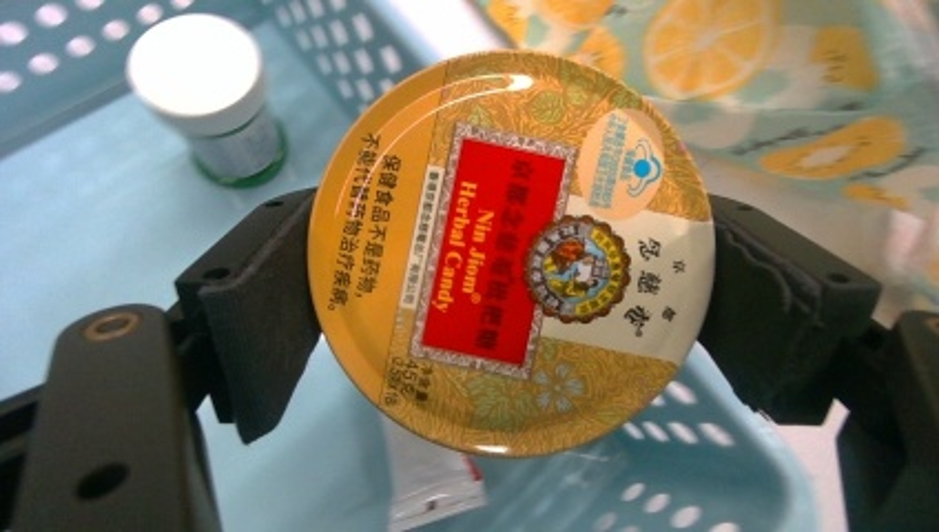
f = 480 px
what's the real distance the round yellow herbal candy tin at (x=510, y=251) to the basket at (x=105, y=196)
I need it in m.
I'd say 0.200 m.
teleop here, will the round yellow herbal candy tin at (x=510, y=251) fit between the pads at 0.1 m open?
yes
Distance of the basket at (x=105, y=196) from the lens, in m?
Close to 0.196 m.
